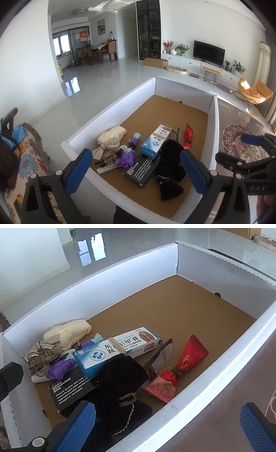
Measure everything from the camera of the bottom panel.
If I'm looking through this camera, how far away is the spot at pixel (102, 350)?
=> Approximately 27.4 cm.
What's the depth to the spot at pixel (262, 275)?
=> 27.9 cm from the camera.
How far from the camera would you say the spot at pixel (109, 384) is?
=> Roughly 23.3 cm.
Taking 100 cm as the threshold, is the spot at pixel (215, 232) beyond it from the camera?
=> yep
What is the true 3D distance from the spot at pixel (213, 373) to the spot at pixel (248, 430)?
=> About 9.5 cm.
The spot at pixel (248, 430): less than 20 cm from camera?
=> yep
